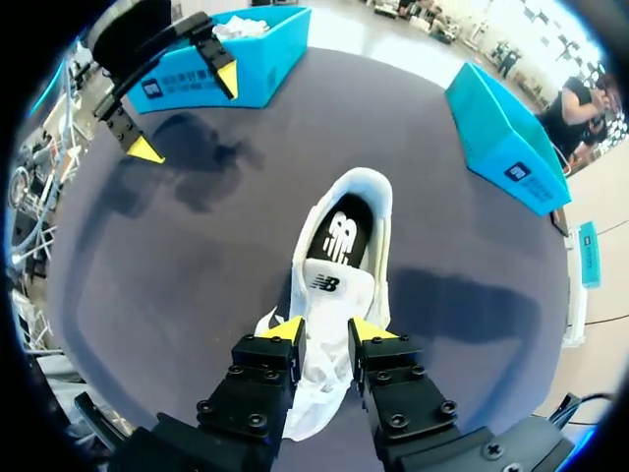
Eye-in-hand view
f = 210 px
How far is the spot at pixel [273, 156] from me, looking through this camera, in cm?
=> Approx. 27.5cm
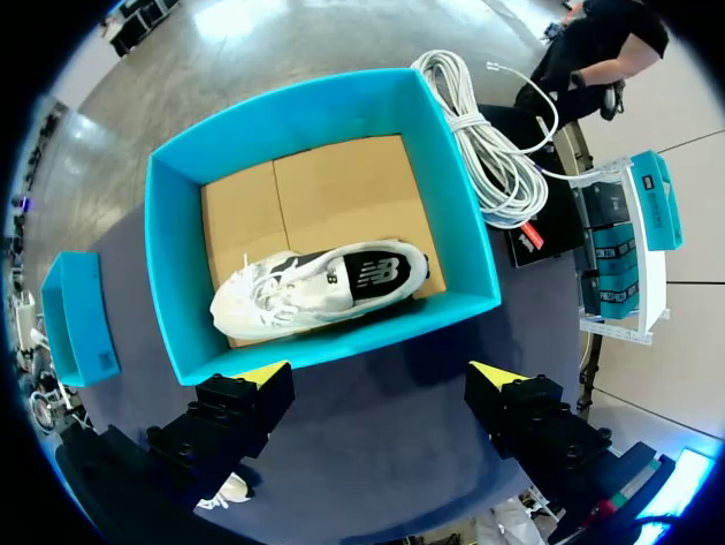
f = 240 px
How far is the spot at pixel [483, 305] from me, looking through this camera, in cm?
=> Approx. 21.7cm
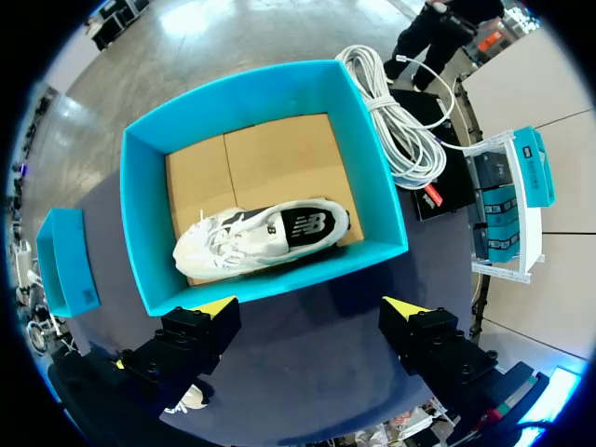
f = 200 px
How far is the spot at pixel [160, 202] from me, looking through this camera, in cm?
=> Approx. 28.7cm
